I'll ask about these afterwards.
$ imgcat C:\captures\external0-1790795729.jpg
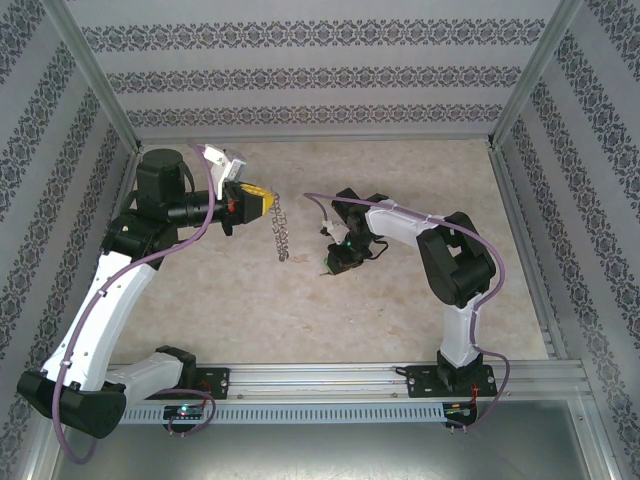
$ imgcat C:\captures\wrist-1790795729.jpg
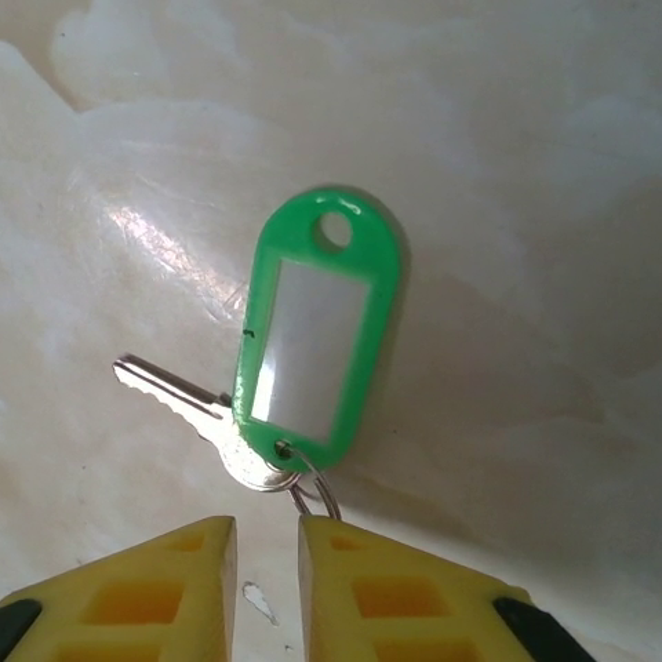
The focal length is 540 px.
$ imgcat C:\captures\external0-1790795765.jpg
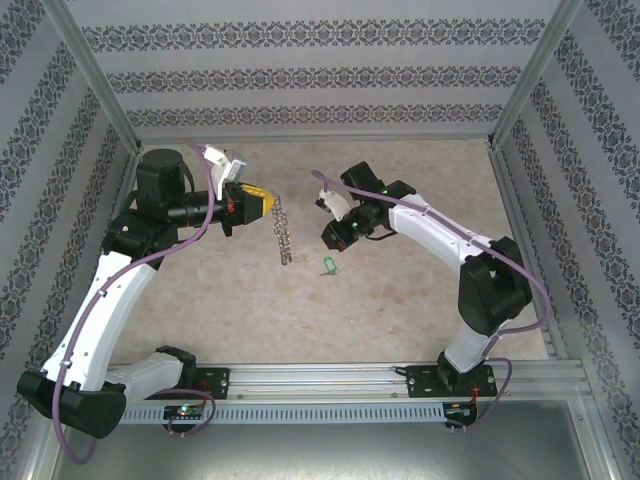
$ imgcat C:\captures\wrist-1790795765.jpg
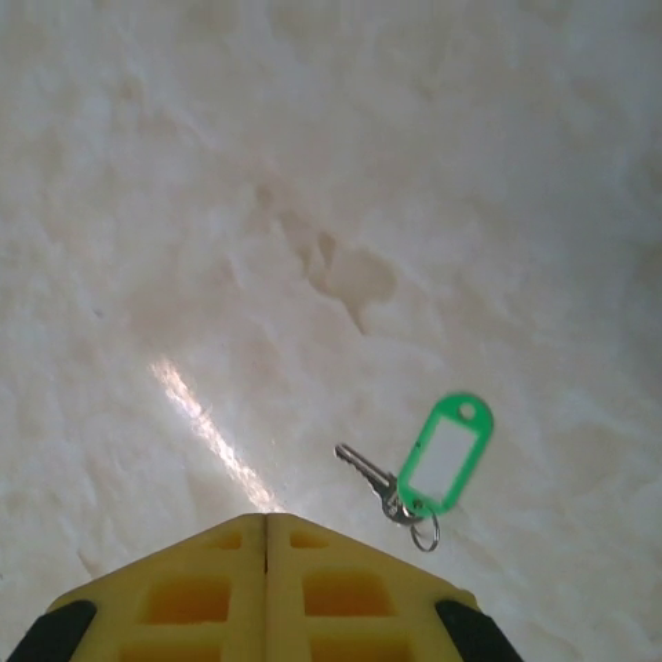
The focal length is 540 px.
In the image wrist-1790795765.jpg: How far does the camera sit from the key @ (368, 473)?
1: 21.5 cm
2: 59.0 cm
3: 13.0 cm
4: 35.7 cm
1
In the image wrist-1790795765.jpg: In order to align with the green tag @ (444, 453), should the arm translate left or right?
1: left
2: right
2
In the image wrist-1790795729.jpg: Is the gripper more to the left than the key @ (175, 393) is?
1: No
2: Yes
1
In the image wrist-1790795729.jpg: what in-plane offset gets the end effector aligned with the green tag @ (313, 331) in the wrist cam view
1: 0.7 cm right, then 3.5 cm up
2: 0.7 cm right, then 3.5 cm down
1
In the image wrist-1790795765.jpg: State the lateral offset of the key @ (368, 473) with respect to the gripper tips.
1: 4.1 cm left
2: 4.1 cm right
2
